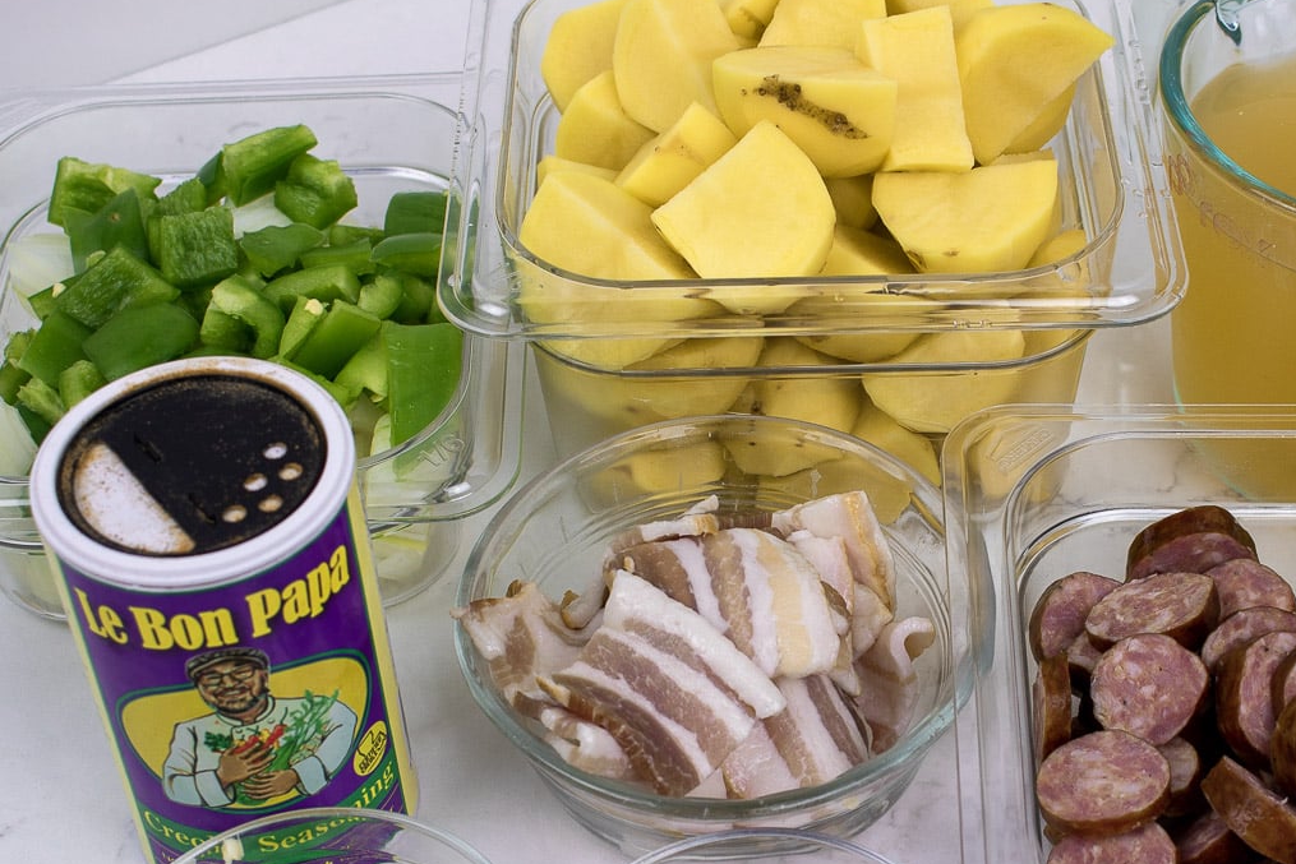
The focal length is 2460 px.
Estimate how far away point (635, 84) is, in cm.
62.7
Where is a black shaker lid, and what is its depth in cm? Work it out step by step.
Pixel: (190, 465)
Edge pixels: (59, 495), (322, 437)
Size in pixels = sqrt((322 - 59)**2 + (495 - 437)**2) = 269 px
True size ~ 5.5 cm
Distance = focal length * true size / size in pixels = 2460 * 5.5 / 269 = 50.3 cm
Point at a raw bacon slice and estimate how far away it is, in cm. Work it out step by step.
Pixel: (665, 687)
Edge pixels: (595, 631), (736, 744)
Size in pixels = sqrt((736 - 595)**2 + (744 - 631)**2) = 181 px
True size ~ 4.1 cm
Distance = focal length * true size / size in pixels = 2460 * 4.1 / 181 = 55.7 cm
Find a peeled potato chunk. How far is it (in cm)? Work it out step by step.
Pixel: (598, 253)
Edge pixels: (549, 172), (644, 357)
Size in pixels = sqrt((644 - 549)**2 + (357 - 172)**2) = 208 px
True size ~ 5.1 cm
Distance = focal length * true size / size in pixels = 2460 * 5.1 / 208 = 60.3 cm
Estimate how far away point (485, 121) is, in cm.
65.7
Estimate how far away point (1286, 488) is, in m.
0.651
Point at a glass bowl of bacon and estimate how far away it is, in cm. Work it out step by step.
Pixel: (715, 631)
Edge pixels: (459, 631), (945, 627)
Size in pixels = sqrt((945 - 459)**2 + (631 - 627)**2) = 486 px
True size ~ 11.5 cm
Distance = focal length * true size / size in pixels = 2460 * 11.5 / 486 = 58.2 cm
